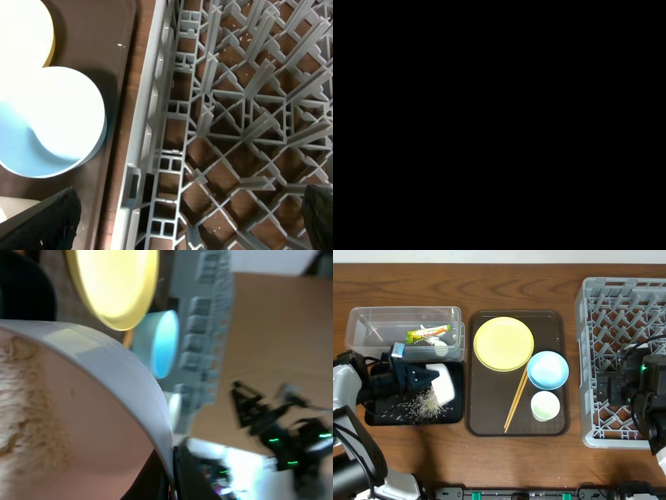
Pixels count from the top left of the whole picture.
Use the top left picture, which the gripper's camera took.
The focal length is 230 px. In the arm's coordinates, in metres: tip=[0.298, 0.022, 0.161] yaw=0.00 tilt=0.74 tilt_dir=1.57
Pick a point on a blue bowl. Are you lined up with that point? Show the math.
Blue bowl: at (44, 132)
Going straight down, the gripper lands at: (185, 200)
Error right in the image ≈ -0.172 m
Error up in the image ≈ 0.075 m
Image right, in the arm's axes = (cos(yaw), sin(yaw)) = (cos(0.00), sin(0.00)) = (1.000, 0.000)
Image up, in the arm's axes = (-sin(yaw), cos(yaw)) = (0.000, 1.000)
Move = error right * image right + error up * image up = -0.172 * (1.000, 0.000) + 0.075 * (0.000, 1.000) = (-0.172, 0.075) m
New position = tip + move = (0.298, 0.022) + (-0.172, 0.075) = (0.126, 0.097) m
Length of the move = sqrt((-0.172)^2 + 0.075^2) = 0.188 m
Lined up (within 0.02 m)? 0.188 >= 0.02, so no
